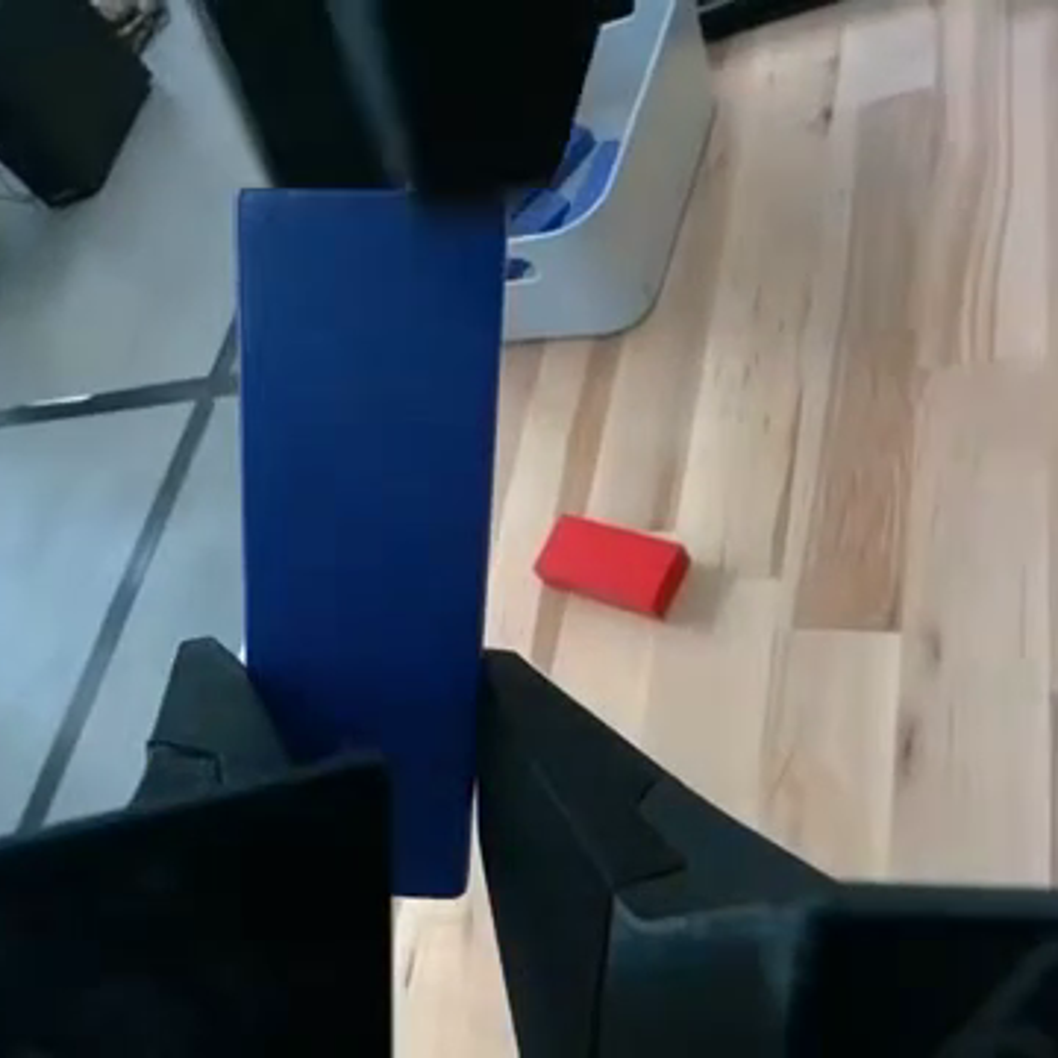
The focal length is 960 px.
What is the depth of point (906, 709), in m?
0.323
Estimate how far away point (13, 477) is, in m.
2.609
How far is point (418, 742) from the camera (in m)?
0.092
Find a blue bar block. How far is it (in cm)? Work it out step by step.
Location: (371, 280)
Edge pixels: (245, 543), (486, 543)
Apparent size = 486 - 245 = 241 px
Actual size ≈ 2.2 cm
Depth = focal length · actual size / apparent size = 960 · 2.2 / 241 = 8.8 cm
